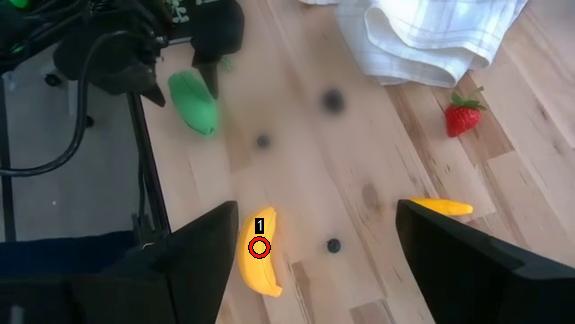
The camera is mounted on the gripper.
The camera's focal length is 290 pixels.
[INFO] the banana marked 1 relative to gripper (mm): 48 to the left, then 142 down, then 166 forward
